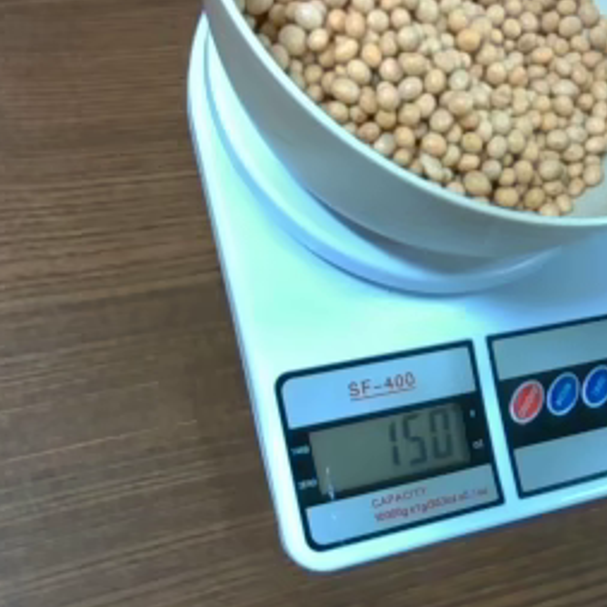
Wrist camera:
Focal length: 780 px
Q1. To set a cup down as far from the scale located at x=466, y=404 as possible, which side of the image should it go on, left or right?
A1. left

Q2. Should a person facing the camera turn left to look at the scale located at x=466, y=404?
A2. yes

